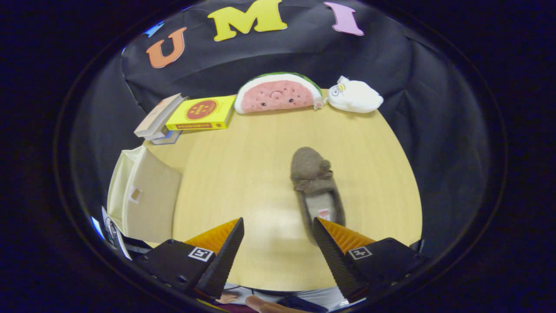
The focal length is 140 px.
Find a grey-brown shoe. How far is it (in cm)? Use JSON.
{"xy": [316, 187], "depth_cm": 23.8}
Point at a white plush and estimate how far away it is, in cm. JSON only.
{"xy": [354, 98], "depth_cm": 37.5}
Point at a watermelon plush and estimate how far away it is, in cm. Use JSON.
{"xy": [278, 93], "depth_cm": 39.7}
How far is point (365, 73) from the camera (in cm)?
52.0
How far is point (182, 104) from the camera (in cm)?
47.9
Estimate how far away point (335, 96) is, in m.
0.41
